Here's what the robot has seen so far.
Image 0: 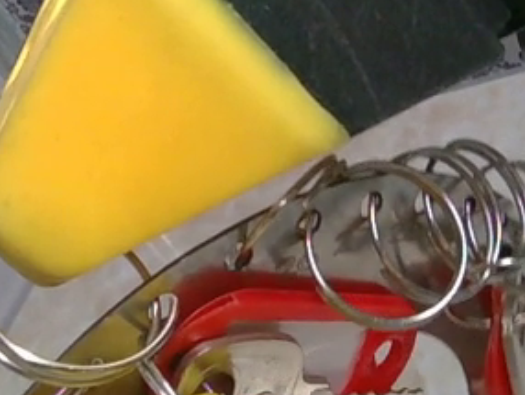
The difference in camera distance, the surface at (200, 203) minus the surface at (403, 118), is -55.8 cm.
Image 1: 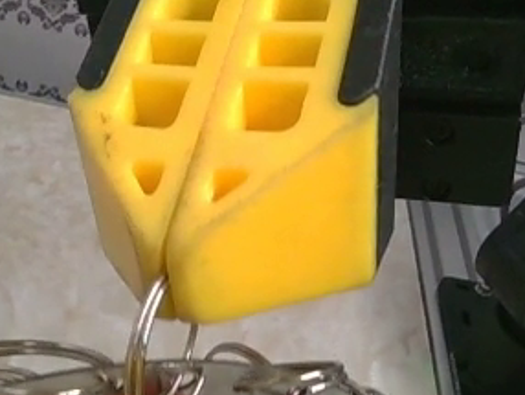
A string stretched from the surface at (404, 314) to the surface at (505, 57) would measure 42.3 cm.
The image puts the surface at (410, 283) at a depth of 58.6 cm.
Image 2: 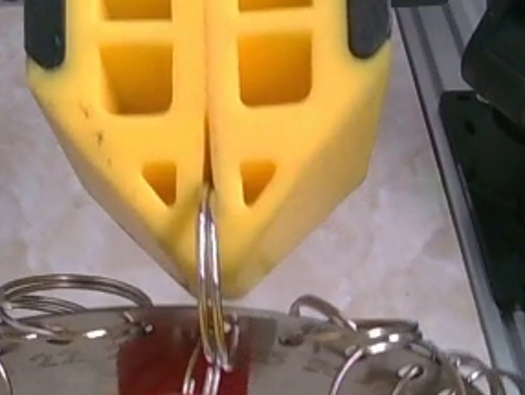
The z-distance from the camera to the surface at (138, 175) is 9.6 cm.
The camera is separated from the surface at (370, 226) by 48.7 cm.
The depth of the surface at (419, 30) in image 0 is 8.9 cm.
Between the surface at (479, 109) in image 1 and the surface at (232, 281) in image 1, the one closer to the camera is the surface at (232, 281) in image 1.
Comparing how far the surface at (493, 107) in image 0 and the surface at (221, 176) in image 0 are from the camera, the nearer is the surface at (221, 176) in image 0.
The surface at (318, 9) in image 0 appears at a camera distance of 8.2 cm.
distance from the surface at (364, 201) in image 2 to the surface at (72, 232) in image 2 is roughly 19.9 cm
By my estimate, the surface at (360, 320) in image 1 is 54.1 cm from the camera.
